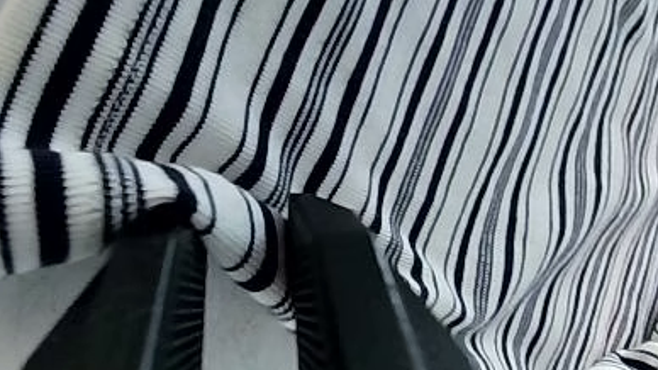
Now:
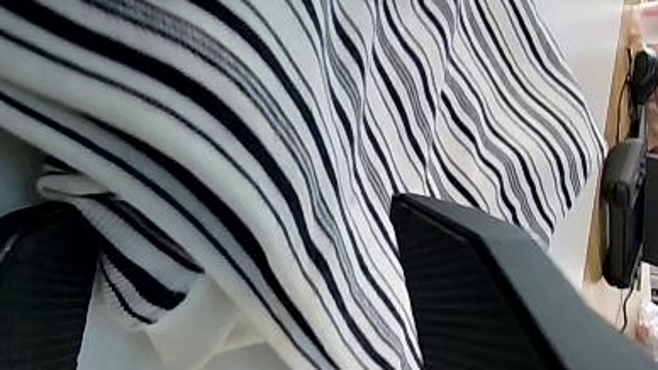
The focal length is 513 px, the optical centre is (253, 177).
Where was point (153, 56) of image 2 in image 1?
moved
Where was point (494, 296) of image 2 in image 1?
on the gripper
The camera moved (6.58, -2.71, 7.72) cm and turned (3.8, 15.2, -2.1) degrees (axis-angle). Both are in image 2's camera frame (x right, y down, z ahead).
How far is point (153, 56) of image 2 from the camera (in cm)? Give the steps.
In image 1: it moved, so can't triangulate
Depth by eye ≈ 8.0 cm
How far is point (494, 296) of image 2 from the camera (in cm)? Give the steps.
In image 1: it moves with the camera, so can't triangulate
Depth by eye ≈ 6.4 cm
